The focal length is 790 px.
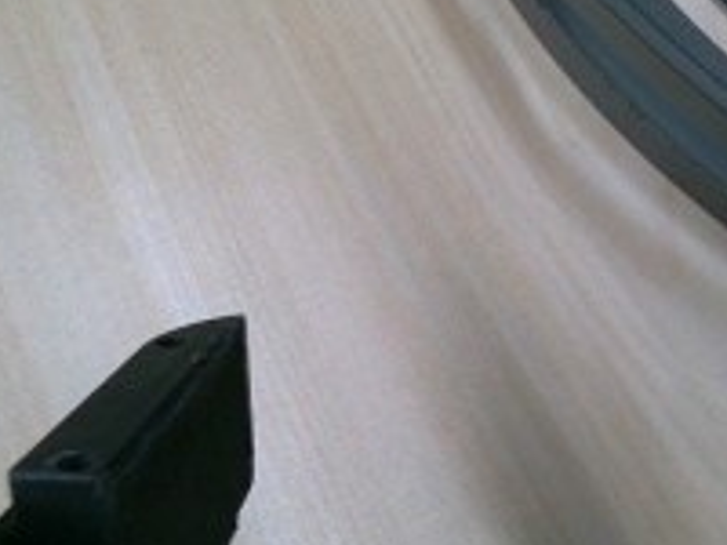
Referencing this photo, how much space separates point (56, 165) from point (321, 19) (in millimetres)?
69

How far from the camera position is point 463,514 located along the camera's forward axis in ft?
0.489

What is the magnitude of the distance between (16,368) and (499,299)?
106mm

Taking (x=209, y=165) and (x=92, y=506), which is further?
(x=209, y=165)

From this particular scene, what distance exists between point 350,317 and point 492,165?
0.043 meters

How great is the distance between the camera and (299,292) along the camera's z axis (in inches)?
6.59

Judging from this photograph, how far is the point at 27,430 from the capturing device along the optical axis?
0.175 m

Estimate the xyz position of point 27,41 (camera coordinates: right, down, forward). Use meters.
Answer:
(-0.078, -0.054, 0.198)

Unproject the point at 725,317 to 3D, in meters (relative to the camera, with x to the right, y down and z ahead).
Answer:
(0.070, 0.009, 0.145)

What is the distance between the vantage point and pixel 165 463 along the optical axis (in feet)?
0.245

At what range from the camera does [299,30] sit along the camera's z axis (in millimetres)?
181

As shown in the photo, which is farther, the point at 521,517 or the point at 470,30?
the point at 470,30

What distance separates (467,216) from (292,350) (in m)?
0.045

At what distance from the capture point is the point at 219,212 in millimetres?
176

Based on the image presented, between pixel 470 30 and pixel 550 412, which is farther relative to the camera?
pixel 470 30

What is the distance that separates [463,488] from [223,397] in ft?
0.248

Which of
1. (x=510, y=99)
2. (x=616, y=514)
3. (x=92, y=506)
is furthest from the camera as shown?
(x=510, y=99)

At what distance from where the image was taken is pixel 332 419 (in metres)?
0.160

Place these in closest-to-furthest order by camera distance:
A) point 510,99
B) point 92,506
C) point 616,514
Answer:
point 92,506 → point 616,514 → point 510,99

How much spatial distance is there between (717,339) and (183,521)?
0.355ft

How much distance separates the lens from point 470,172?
0.164 m

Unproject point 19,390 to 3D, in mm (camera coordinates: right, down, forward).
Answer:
(-73, 26, 178)

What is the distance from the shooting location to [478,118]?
166 millimetres
